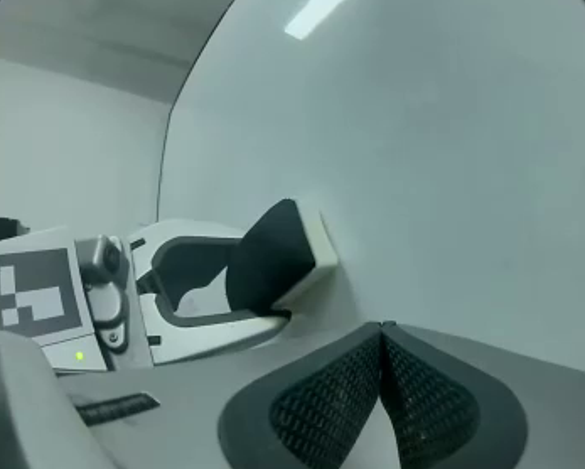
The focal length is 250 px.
I want to know how far the point at (257, 294) is from the camera.
[A] 187 mm
[B] 457 mm
[C] 713 mm
[D] 292 mm
-> [A] 187 mm
Let me know the depth of the point at (186, 48).
[A] 2101 mm
[B] 633 mm
[C] 1153 mm
[D] 347 mm
-> [A] 2101 mm
What's the distance from my viewpoint to the point at (290, 134)?
[A] 217 mm
[B] 423 mm
-> [A] 217 mm
Say the depth of the point at (531, 264).
[A] 39 mm
[B] 73 mm
-> [B] 73 mm
Work out how far the point at (445, 41) is from the camera's viewpoint.
[A] 97 mm
[B] 32 mm
[C] 47 mm
[D] 67 mm
-> [A] 97 mm
Give me the depth of the point at (169, 68).
[A] 215 mm
[B] 455 mm
[C] 964 mm
[D] 2042 mm
-> [D] 2042 mm
Need depth of the point at (326, 189) from the camera.
[A] 95 mm
[B] 51 mm
[C] 328 mm
[D] 177 mm
-> [D] 177 mm
